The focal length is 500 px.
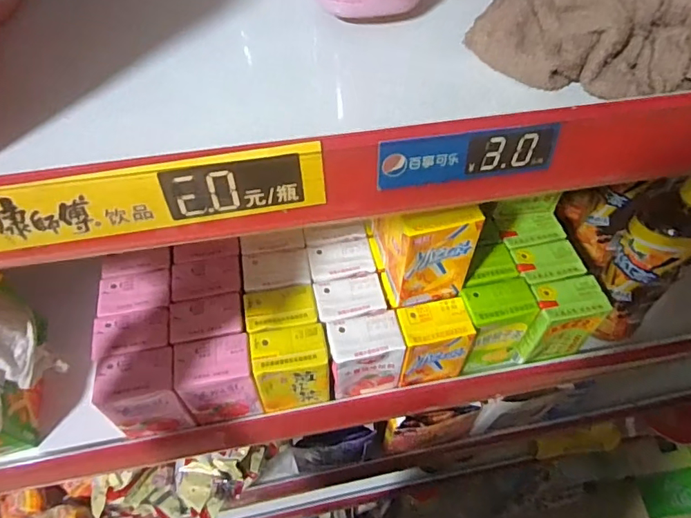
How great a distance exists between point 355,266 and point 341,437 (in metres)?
0.28

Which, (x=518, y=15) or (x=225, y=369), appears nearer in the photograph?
(x=518, y=15)

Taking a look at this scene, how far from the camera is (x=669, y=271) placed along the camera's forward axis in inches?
17.33

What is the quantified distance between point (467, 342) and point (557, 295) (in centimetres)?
9.8

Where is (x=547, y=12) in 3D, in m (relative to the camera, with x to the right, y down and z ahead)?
(0.103, -0.125, 0.253)

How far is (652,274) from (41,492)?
0.80 meters

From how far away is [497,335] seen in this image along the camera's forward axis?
1.600ft

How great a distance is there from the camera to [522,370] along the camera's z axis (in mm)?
531

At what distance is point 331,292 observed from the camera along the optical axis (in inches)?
18.33

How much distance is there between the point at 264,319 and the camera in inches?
17.66

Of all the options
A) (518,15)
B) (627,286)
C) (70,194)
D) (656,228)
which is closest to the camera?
(70,194)

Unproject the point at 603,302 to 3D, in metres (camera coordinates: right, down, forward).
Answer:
(0.238, 0.040, 0.460)

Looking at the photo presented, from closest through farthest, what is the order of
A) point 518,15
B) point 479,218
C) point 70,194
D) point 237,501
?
1. point 70,194
2. point 518,15
3. point 479,218
4. point 237,501

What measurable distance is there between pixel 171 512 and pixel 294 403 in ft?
1.16

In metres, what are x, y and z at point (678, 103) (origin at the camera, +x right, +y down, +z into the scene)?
(0.148, -0.069, 0.221)

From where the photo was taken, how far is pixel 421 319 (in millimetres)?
450

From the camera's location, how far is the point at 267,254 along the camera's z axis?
48.7 centimetres

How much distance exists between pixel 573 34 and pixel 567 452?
0.97m

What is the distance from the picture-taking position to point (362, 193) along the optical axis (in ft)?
0.71

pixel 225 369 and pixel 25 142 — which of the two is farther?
pixel 225 369

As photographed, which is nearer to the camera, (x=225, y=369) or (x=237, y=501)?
(x=225, y=369)

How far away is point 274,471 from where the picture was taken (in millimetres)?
739
